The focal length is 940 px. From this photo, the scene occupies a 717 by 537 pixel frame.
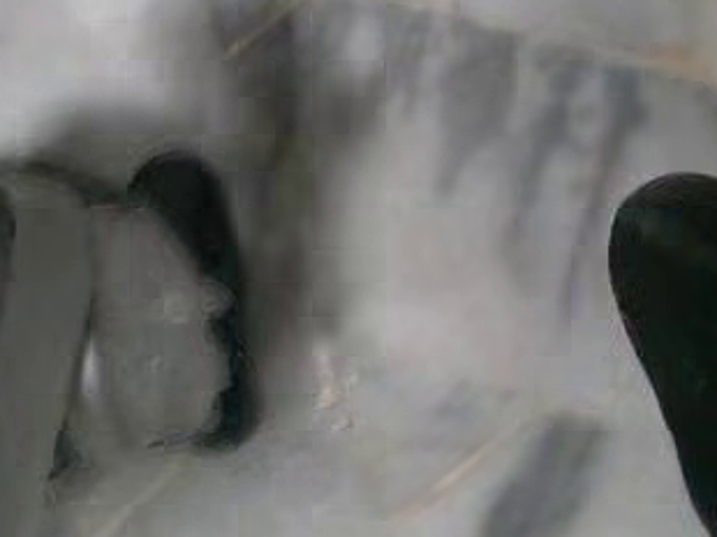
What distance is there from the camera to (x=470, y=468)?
2.144 feet

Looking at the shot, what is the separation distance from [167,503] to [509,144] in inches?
13.13

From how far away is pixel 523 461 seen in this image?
25.85 inches

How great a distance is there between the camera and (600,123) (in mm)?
634

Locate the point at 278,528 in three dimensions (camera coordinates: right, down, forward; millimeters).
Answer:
(-55, 174, 644)

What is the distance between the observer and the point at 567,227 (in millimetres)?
641

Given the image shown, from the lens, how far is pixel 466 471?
25.73 inches

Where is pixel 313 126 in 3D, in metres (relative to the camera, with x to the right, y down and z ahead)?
(-0.031, -0.096, 0.618)

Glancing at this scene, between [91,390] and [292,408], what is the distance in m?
0.361

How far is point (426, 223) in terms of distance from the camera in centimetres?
63.2

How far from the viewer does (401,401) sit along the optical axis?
0.644 metres

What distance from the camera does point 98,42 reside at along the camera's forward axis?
23.43 inches

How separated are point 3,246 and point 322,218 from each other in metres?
0.531

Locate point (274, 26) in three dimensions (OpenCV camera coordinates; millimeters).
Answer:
(-56, -162, 606)

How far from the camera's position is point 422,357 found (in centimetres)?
64.2

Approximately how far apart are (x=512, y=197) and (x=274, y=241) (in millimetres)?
162

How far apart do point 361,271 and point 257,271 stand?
0.229ft

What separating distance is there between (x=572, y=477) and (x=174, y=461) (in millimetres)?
267
